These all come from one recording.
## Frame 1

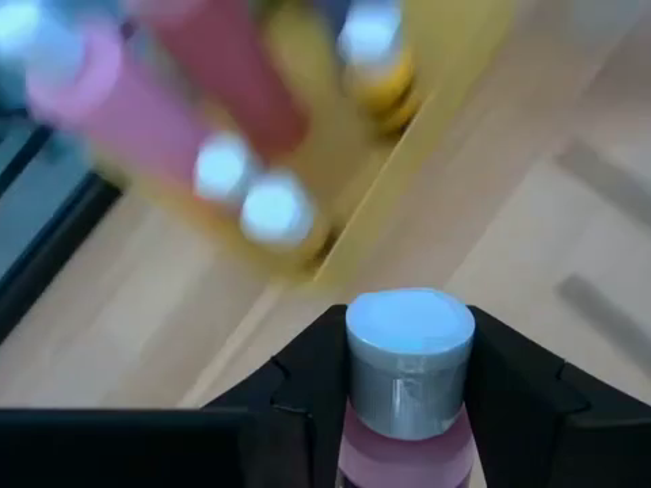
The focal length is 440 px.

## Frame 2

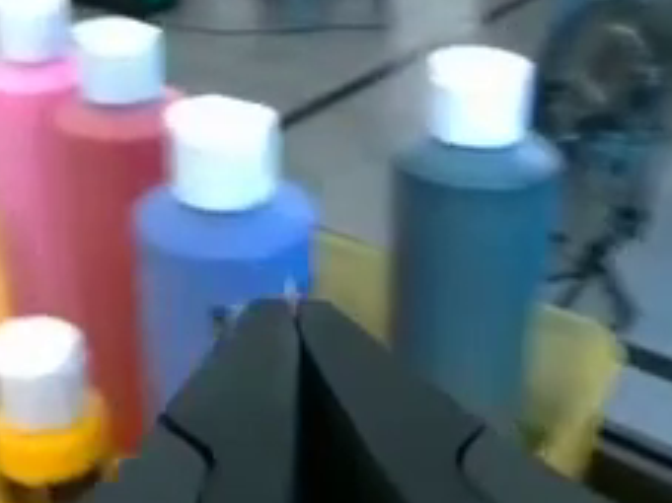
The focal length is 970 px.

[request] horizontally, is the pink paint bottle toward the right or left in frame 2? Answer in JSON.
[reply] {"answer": "left"}
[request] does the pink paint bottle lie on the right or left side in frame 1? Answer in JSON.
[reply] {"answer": "left"}
